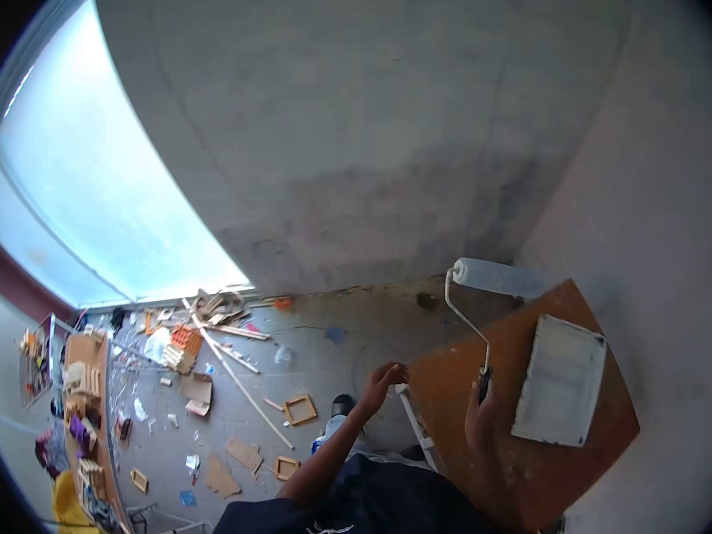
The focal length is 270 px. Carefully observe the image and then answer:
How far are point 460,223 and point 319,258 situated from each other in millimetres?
749

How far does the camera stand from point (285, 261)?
1402 mm

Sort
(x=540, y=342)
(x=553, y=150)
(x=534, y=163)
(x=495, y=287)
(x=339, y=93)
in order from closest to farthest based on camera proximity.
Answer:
(x=495, y=287) < (x=540, y=342) < (x=339, y=93) < (x=553, y=150) < (x=534, y=163)

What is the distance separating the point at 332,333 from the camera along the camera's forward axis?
158.7cm

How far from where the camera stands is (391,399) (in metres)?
1.375

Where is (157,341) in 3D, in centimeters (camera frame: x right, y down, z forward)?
(-145.8, 53.4, 154.3)

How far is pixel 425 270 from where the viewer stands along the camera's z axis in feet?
5.351

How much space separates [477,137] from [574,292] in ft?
2.176

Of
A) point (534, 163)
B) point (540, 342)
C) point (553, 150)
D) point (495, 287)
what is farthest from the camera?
point (534, 163)

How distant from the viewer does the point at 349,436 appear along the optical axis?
0.464 m

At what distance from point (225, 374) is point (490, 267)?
161.4 centimetres

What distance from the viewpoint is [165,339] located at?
1.519 meters

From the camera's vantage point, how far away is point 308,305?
1676 mm

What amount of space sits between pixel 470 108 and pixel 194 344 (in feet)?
6.394

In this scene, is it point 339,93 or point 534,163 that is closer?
point 339,93

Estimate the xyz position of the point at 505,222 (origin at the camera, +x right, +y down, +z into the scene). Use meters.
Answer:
(0.789, -0.237, 1.280)

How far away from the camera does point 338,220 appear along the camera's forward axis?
118.3 centimetres

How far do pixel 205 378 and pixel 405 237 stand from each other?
1.512m

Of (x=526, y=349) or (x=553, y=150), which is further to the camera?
(x=553, y=150)

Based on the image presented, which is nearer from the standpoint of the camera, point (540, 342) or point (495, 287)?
point (495, 287)

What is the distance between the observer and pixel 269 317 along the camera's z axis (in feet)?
5.349

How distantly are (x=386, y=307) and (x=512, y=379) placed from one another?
108.4 centimetres

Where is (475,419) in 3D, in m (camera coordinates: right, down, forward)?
(0.217, 0.284, 0.414)
